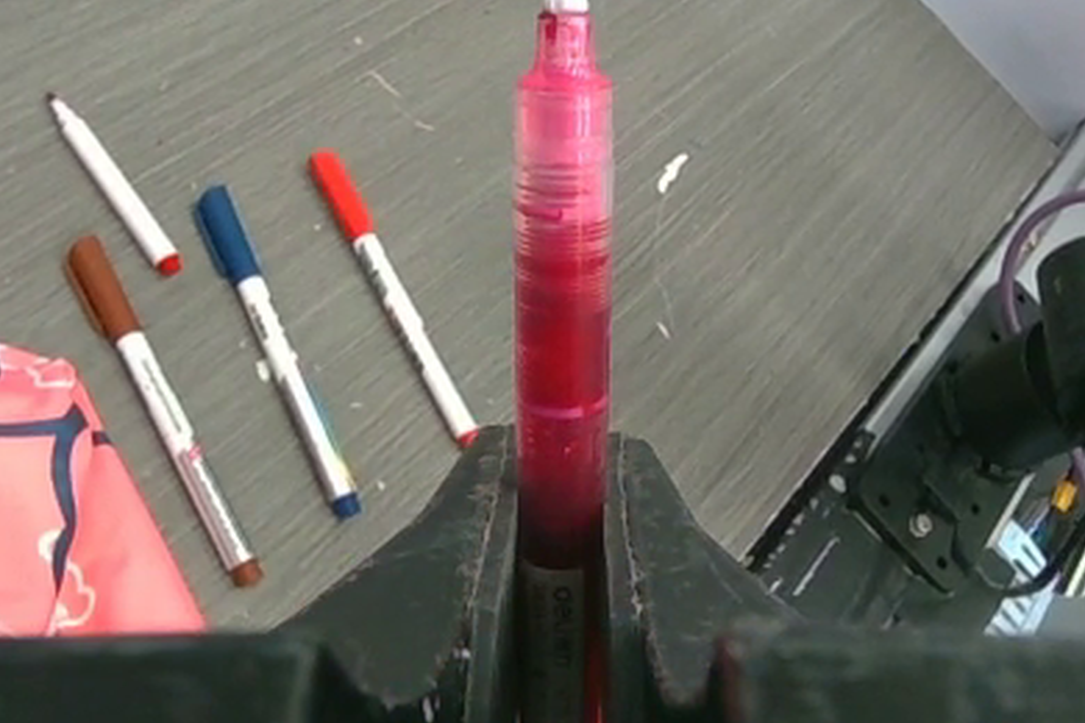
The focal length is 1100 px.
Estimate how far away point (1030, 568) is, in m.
0.549
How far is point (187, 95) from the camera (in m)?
0.453
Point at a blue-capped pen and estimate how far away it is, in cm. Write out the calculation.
Pixel: (218, 221)
Endpoints: (206, 192), (347, 515)
Size in pixels = √((347 − 206)² + (515 − 192)²) = 352 px
Actual size ≈ 13.9 cm
Distance from the camera = focal length × actual size / size in pixels = 1100 × 13.9 / 352 = 43.4 cm
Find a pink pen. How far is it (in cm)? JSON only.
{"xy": [563, 95], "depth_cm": 9.9}
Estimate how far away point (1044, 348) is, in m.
0.506
